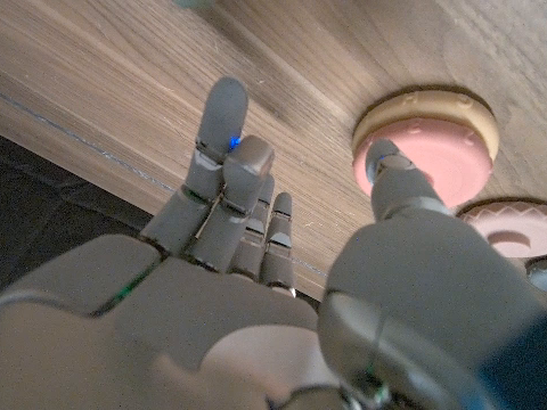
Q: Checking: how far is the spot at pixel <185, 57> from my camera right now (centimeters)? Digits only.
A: 21.1
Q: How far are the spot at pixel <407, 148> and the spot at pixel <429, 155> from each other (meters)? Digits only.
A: 0.013
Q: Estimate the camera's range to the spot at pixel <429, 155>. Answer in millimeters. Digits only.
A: 163
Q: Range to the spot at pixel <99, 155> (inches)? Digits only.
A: 18.0
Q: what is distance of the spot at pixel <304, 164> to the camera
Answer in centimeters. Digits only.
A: 27.2
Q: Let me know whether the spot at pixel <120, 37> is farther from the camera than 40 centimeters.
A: No
